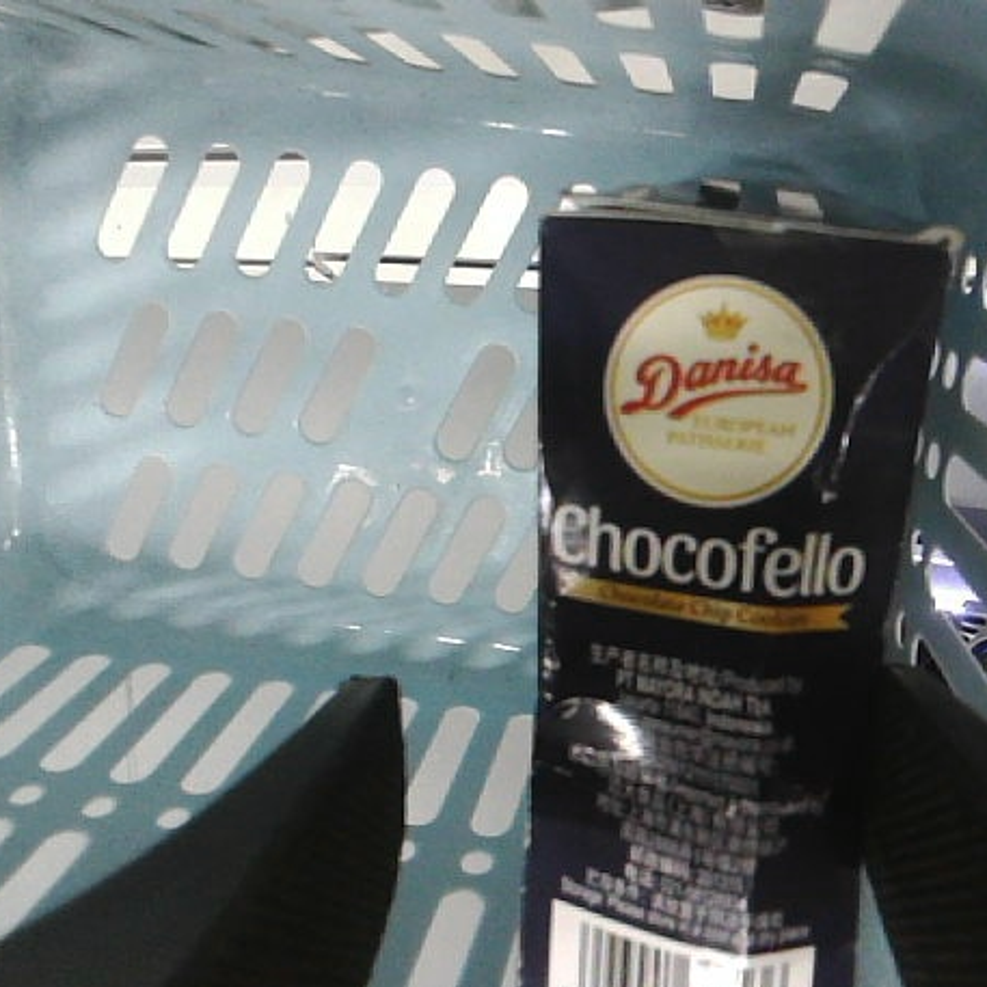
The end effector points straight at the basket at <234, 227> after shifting 9.4 centimeters left and 3.5 centimeters up.
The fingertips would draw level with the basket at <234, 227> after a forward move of 16.7 centimeters.
